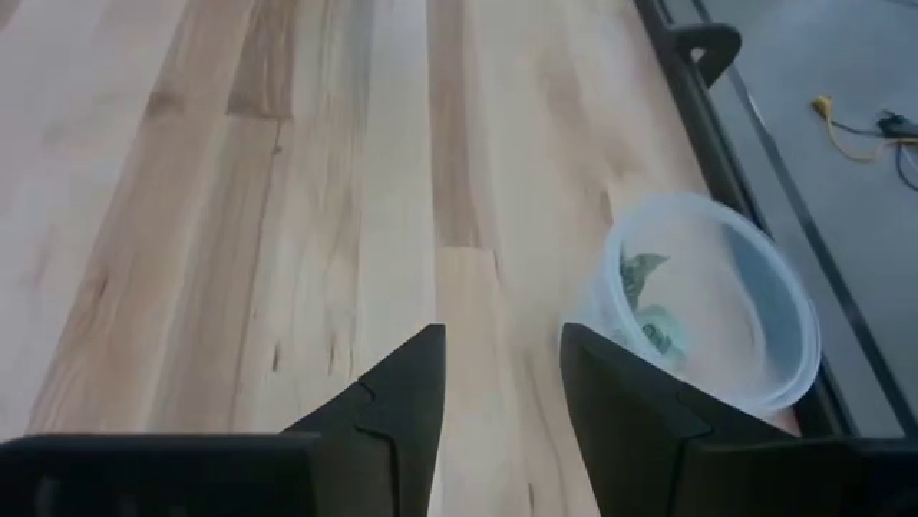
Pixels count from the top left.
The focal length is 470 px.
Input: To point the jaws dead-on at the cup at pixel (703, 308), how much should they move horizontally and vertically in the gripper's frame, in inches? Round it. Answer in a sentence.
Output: The gripper should go 5 in to the right and 2 in down.
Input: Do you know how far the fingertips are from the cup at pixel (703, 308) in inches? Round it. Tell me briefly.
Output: About 8 in from the cup at pixel (703, 308).
